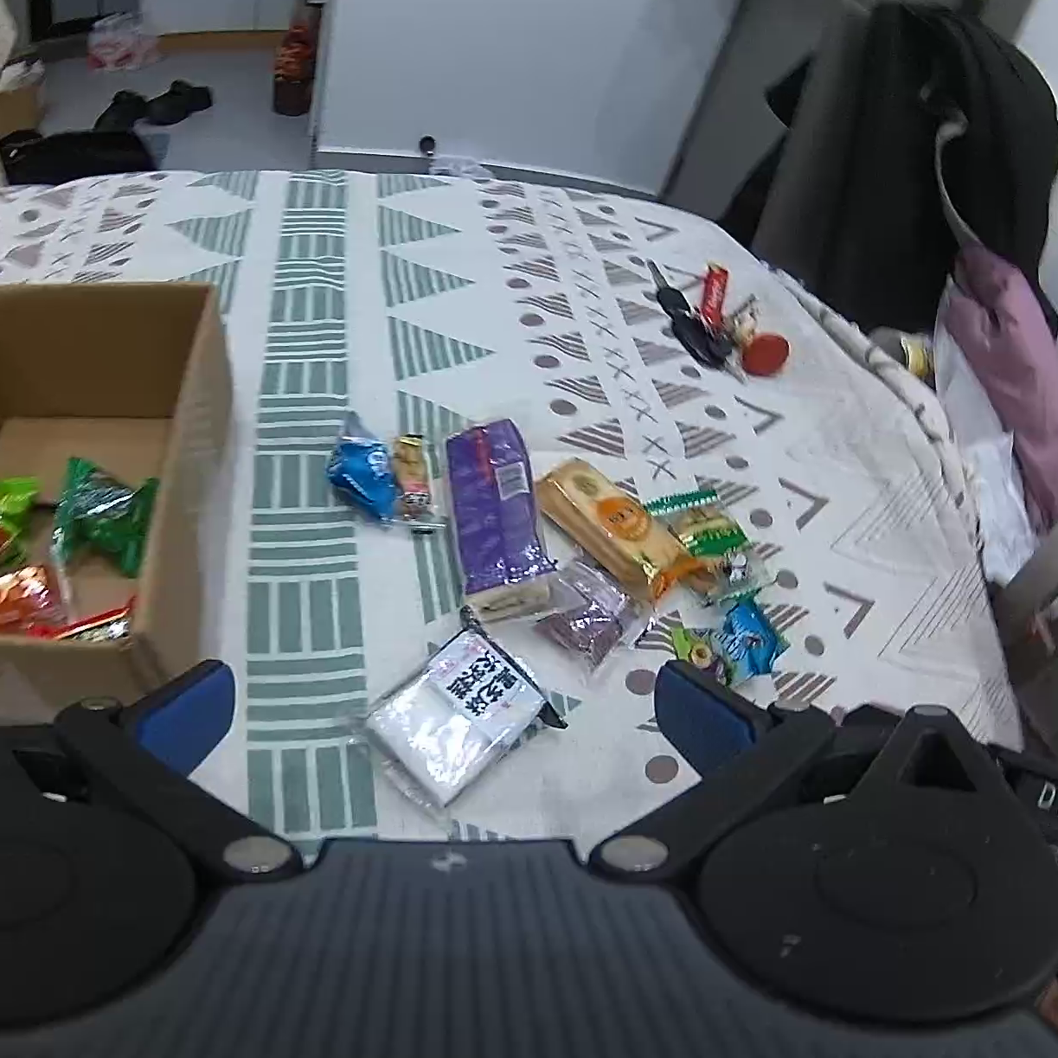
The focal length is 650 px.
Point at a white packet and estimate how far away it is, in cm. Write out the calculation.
Location: (460, 717)
Opposite edges: (401, 764), (512, 662)
Apparent size = sqrt((512 - 401)^2 + (764 - 662)^2) = 151 px
Real size: about 6.6 cm
Depth = focal length * real size / apparent size = 650 * 6.6 / 151 = 28.4 cm
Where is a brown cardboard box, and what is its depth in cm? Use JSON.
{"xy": [177, 419], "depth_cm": 23.9}
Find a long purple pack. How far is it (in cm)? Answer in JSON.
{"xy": [494, 522], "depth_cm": 32.6}
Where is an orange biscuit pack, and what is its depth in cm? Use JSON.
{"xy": [614, 525], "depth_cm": 34.1}
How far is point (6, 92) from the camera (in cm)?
131.1
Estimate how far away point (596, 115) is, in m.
1.398
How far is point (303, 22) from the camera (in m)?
1.536
